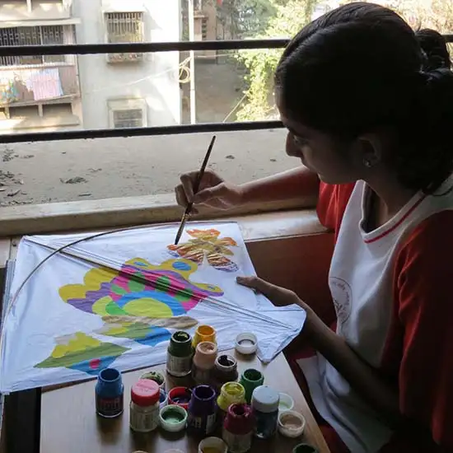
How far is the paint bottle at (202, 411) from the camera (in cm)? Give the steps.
Endpoints: (205, 384), (199, 437)
True size: about 6.2 cm
Size in pixels = sqrt((205 - 199)^2 + (437 - 384)^2) = 53 px
Focal length: about 560 px
Depth = focal length * true size / size in pixels = 560 * 6.2 / 53 = 65.5 cm
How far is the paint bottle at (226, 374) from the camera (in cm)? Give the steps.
Endpoints: (218, 355), (218, 391)
True size: about 4.6 cm
Size in pixels = 391 - 355 = 36 px
Depth = focal length * true size / size in pixels = 560 * 4.6 / 36 = 71.6 cm
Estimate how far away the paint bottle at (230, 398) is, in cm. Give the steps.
Endpoints: (218, 414), (245, 389)
True size: about 4.4 cm
Size in pixels = sqrt((245 - 218)^2 + (414 - 389)^2) = 37 px
Depth = focal length * true size / size in pixels = 560 * 4.4 / 37 = 66.6 cm
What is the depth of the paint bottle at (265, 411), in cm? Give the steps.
Endpoints: (266, 385), (262, 438)
True size: about 6.2 cm
Size in pixels = sqrt((266 - 262)^2 + (438 - 385)^2) = 53 px
Depth = focal length * true size / size in pixels = 560 * 6.2 / 53 = 65.5 cm
